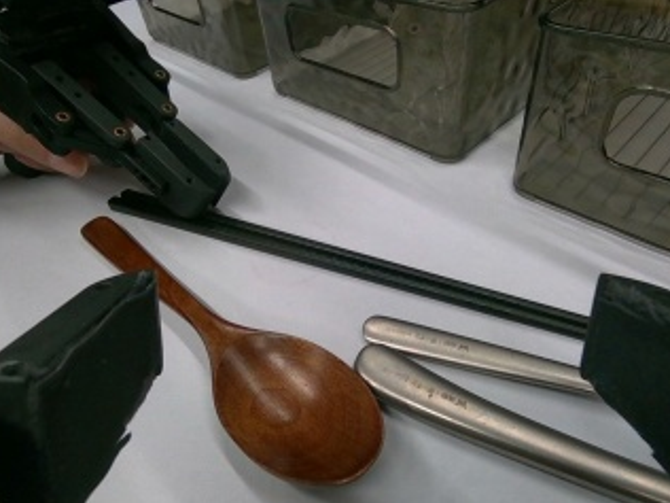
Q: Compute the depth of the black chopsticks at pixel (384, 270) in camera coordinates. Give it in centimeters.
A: Around 19.1 centimeters.
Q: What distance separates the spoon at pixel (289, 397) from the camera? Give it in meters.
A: Roughly 0.135 meters from the viewpoint.
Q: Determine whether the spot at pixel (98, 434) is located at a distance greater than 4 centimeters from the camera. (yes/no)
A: yes
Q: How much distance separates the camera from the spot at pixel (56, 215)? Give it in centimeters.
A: 24.7 centimeters from the camera.
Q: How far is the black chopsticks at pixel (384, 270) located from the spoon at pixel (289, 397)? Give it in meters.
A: ~0.074 meters
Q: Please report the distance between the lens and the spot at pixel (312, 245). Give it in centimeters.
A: Depth: 20.6 centimeters.
